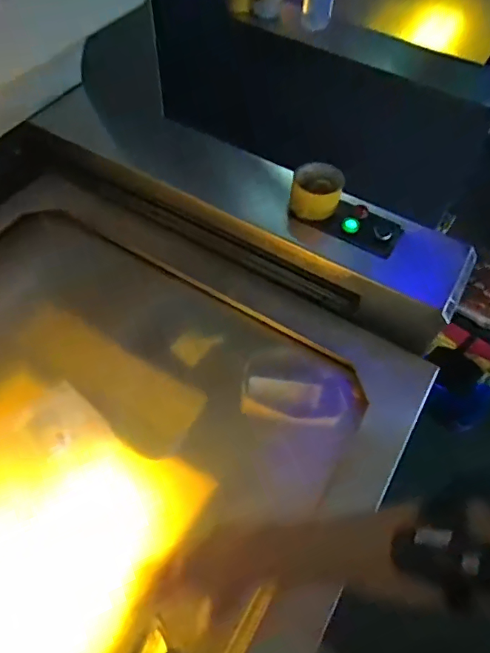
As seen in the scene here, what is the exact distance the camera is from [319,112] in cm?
139.8

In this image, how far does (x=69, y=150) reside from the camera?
956 millimetres

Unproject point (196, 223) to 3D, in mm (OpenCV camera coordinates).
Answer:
(-92, -194, 873)

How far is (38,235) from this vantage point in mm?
970

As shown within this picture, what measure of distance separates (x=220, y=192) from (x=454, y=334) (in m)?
0.92

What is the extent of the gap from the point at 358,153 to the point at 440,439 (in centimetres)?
96.0

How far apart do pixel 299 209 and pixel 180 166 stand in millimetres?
360

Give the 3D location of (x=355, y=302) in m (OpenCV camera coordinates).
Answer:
(0.190, -0.041, 0.793)

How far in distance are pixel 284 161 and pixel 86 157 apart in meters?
0.78

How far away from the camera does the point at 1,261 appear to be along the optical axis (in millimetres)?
944

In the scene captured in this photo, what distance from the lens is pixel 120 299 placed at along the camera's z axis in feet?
3.31

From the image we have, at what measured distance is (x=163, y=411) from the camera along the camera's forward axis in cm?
89.4

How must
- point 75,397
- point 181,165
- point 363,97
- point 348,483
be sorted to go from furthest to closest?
point 363,97, point 181,165, point 75,397, point 348,483

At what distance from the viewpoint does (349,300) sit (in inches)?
31.45

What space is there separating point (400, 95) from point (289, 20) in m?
0.35

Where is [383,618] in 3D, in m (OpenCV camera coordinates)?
(0.172, 0.364, 0.577)

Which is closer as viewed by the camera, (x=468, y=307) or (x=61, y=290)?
(x=61, y=290)

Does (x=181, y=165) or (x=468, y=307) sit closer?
(x=181, y=165)

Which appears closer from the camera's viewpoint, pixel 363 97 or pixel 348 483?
pixel 348 483

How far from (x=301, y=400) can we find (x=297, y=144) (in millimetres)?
955

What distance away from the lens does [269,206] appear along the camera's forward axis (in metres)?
1.01

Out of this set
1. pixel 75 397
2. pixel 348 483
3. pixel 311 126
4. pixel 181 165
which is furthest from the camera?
pixel 311 126

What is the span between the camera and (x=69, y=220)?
0.98 meters
